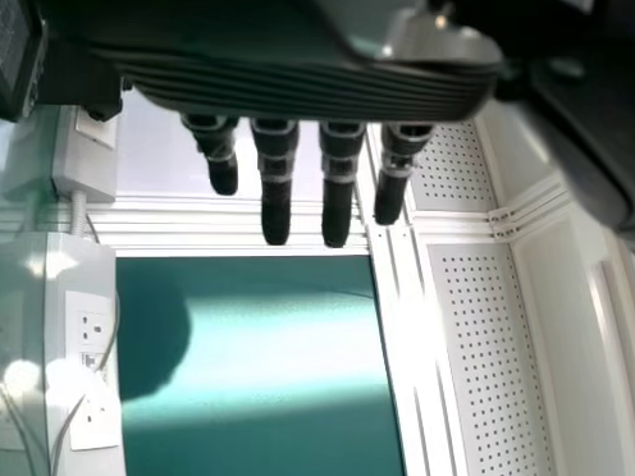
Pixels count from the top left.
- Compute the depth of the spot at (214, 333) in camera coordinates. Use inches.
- 23.3 inches
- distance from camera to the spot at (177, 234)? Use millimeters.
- 602 millimeters
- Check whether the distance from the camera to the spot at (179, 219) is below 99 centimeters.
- yes
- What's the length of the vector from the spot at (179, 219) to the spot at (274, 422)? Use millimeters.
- 274 millimeters
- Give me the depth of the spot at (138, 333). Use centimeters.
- 55.0 centimeters
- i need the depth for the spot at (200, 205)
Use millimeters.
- 623 millimeters
